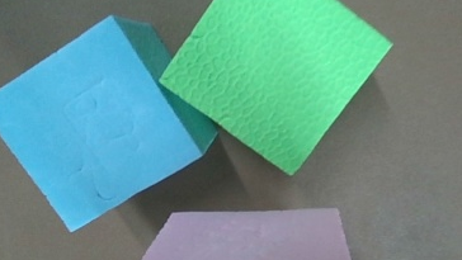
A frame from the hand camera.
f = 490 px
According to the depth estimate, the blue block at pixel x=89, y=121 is 18.1 centimetres from the camera.
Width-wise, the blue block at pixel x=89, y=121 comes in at 6.0 centimetres.
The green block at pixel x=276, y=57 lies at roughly 17.3 centimetres from the camera.
